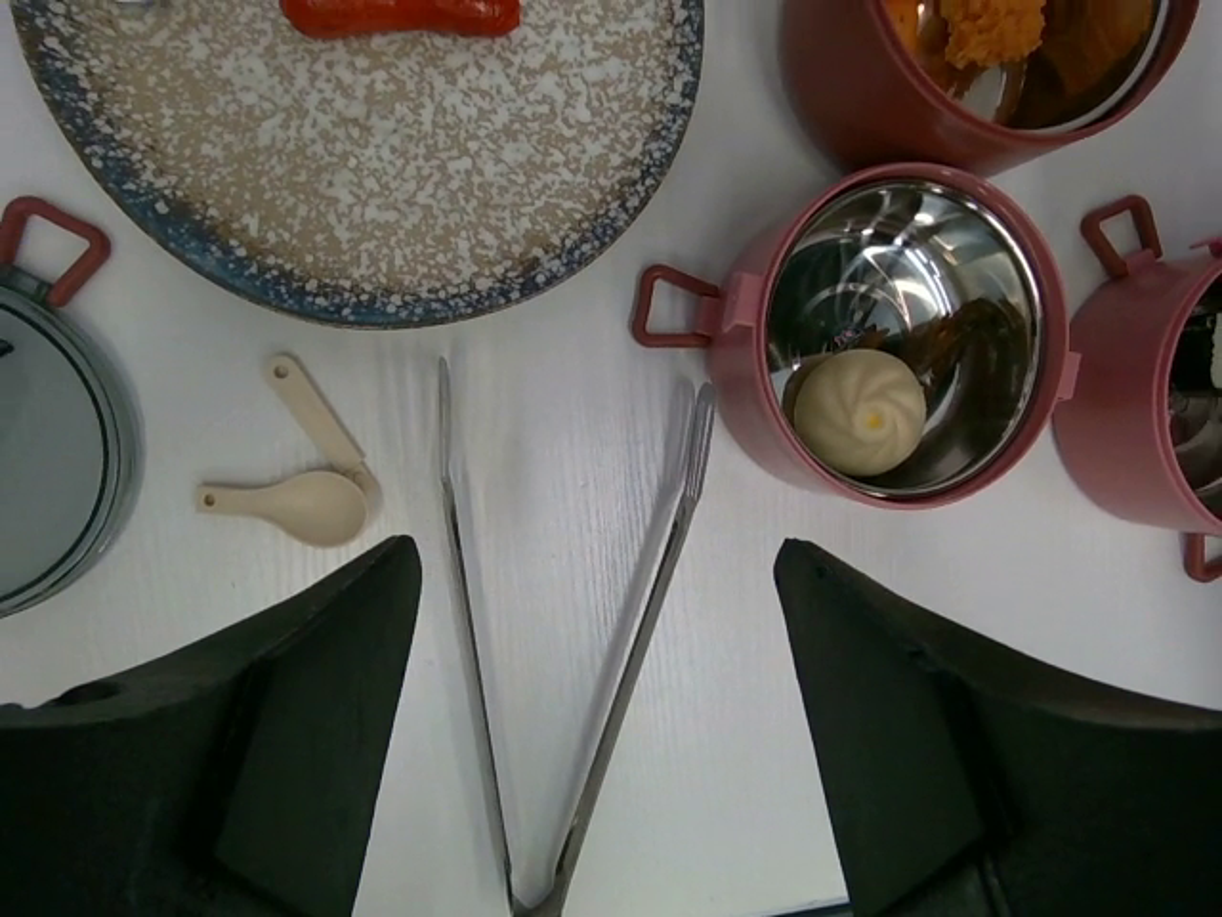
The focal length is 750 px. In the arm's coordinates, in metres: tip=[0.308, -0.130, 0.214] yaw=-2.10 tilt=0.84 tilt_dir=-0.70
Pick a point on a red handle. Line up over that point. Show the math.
Red handle: pixel (1117, 266)
Going straight down, the gripper lands at: (528, 490)
Error right in the picture ≈ 0.306 m
Error up in the picture ≈ 0.118 m
Picture right, in the arm's axes = (cos(yaw), sin(yaw)) = (cos(-2.10), sin(-2.10)) = (-0.505, -0.863)
Picture up, in the arm's axes = (-sin(yaw), cos(yaw)) = (0.863, -0.505)
Move = error right × picture right + error up × picture up = 0.306 × (-0.505, -0.863) + 0.118 × (0.863, -0.505) = (-0.053, -0.324) m
New position = tip + move = (0.308, -0.130) + (-0.053, -0.324) = (0.255, -0.454) m
Distance to move = √((-0.053)² + (-0.324)²) = 0.328 m
Lined up before moving (within 0.02 m)? 0.328 ≥ 0.02, so no
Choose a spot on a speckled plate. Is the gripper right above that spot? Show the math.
Speckled plate: pixel (417, 180)
Going straight down, the gripper lands at: (528, 490)
Error right in the picture ≈ -0.050 m
Error up in the picture ≈ 0.135 m
Picture right, in the arm's axes = (cos(yaw), sin(yaw)) = (cos(-2.10), sin(-2.10)) = (-0.505, -0.863)
Picture up, in the arm's axes = (-sin(yaw), cos(yaw)) = (0.863, -0.505)
Move = error right × picture right + error up × picture up = -0.050 × (-0.505, -0.863) + 0.135 × (0.863, -0.505) = (0.142, -0.025) m
New position = tip + move = (0.308, -0.130) + (0.142, -0.025) = (0.450, -0.155) m
Distance to move = √(0.142² + (-0.025)²) = 0.144 m
Lined up (within 0.02 m)? 0.144 ≥ 0.02, so no
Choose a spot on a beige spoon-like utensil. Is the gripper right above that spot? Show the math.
Beige spoon-like utensil: pixel (316, 507)
Going straight down, the gripper lands at: (528, 490)
Error right in the picture ≈ -0.093 m
Error up in the picture ≈ -0.007 m
Picture right, in the arm's axes = (cos(yaw), sin(yaw)) = (cos(-2.10), sin(-2.10)) = (-0.505, -0.863)
Picture up, in the arm's axes = (-sin(yaw), cos(yaw)) = (0.863, -0.505)
Move = error right × picture right + error up × picture up = -0.093 × (-0.505, -0.863) + (-0.007) × (0.863, -0.505) = (0.041, 0.084) m
New position = tip + move = (0.308, -0.130) + (0.041, 0.084) = (0.349, -0.046) m
Distance to move = √(0.041² + 0.084²) = 0.093 m
Lined up (within 0.02 m)? 0.093 ≥ 0.02, so no
